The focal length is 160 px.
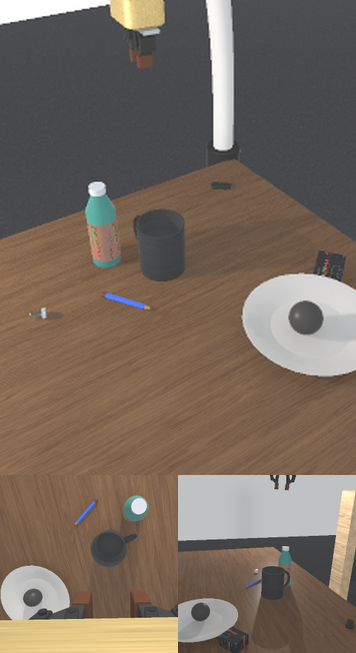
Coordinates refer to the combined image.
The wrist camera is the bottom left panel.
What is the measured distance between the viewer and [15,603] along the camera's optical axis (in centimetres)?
60.3

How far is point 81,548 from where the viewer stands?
1.717 feet

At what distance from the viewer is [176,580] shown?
495 millimetres

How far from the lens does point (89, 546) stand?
517 millimetres

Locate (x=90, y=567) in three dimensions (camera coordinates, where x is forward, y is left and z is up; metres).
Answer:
(0.534, -0.007, -0.013)

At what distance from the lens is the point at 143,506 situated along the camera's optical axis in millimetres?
302

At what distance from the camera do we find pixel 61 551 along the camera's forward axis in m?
0.537

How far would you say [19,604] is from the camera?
1.983 feet

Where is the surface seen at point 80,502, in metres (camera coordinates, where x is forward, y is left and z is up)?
(0.488, 0.024, 0.184)

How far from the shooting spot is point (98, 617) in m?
0.574

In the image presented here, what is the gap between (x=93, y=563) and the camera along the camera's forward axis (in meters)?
0.528

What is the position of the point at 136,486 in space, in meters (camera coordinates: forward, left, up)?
(0.449, -0.136, 0.224)
